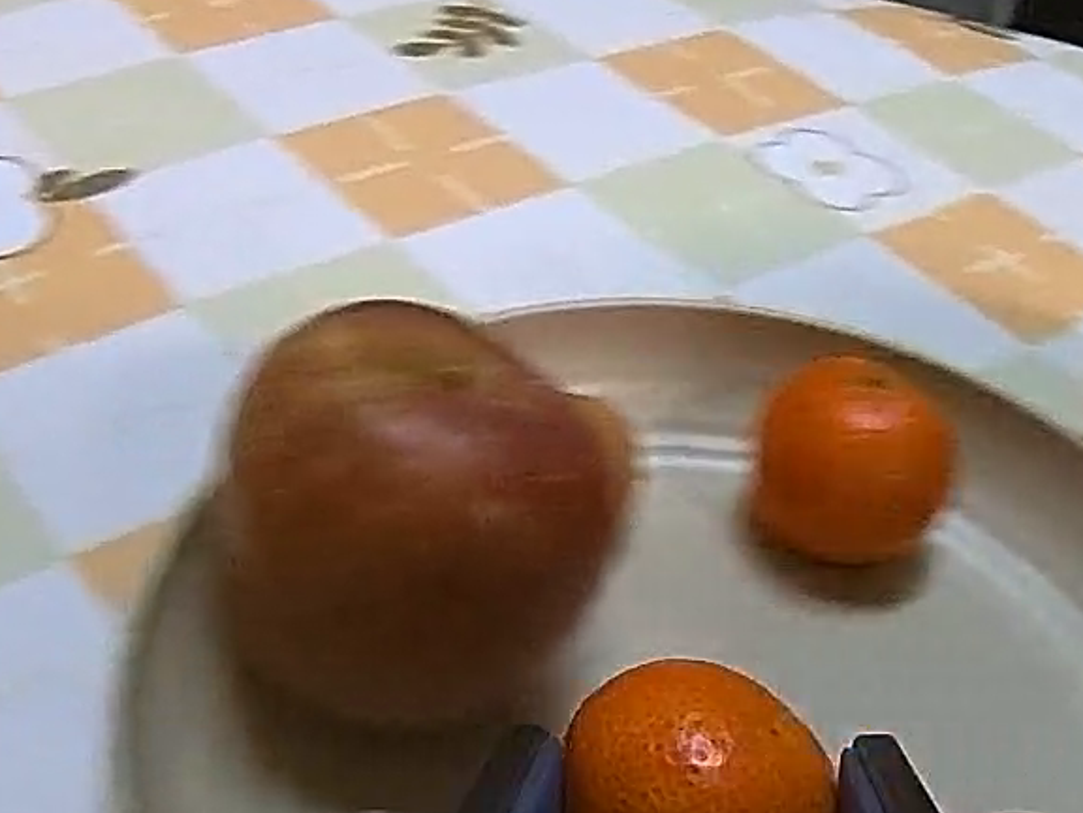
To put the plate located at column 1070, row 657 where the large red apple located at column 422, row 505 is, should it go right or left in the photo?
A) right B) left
B)
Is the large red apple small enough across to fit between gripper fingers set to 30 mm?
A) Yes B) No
B)
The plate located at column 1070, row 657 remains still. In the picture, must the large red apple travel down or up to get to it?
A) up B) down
B)
